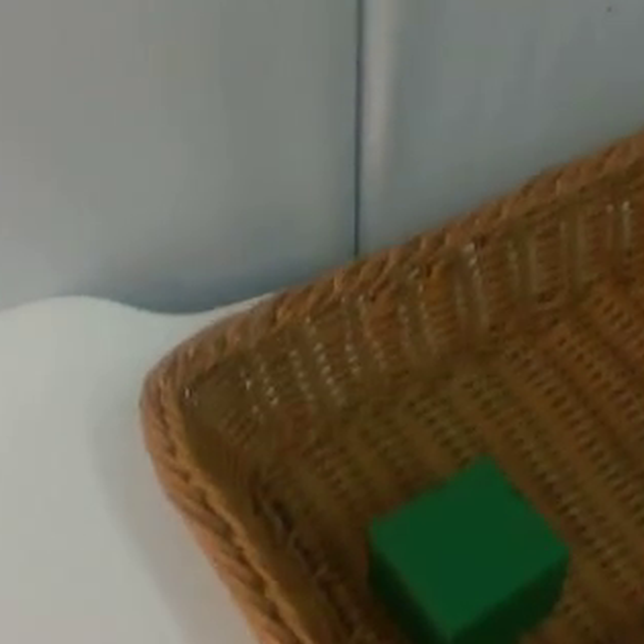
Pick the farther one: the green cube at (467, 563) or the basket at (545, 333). The basket
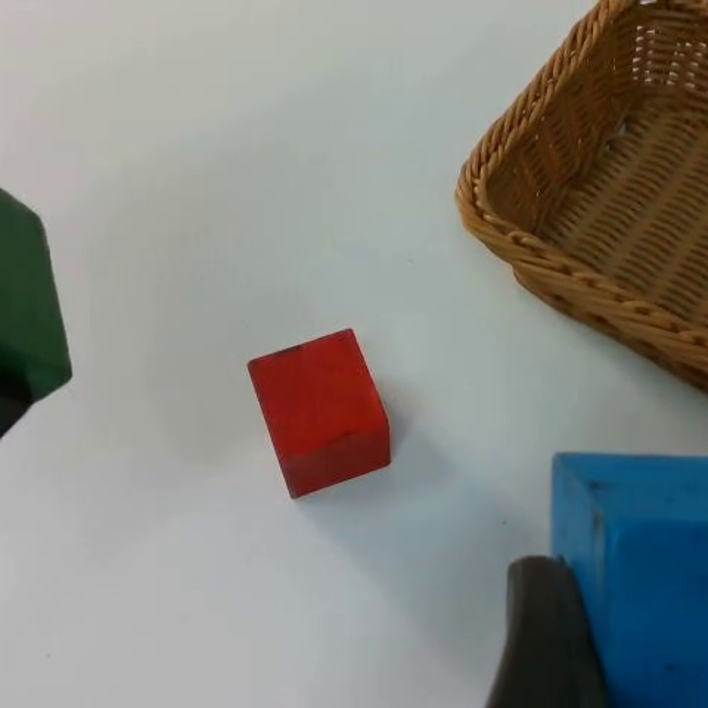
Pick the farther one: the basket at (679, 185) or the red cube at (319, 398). The basket
